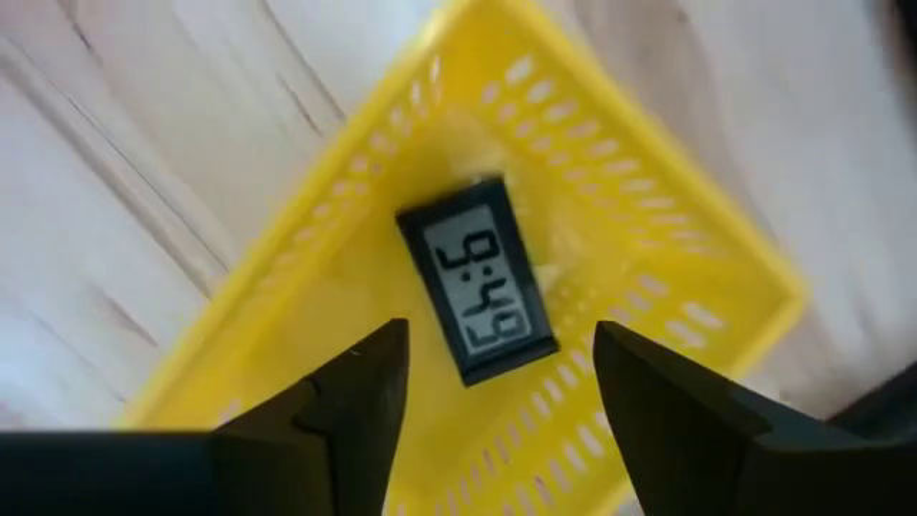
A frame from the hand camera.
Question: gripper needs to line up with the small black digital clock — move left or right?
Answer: left

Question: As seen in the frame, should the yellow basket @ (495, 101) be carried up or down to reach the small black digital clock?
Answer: down

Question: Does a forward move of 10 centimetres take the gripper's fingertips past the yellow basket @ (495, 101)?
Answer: yep

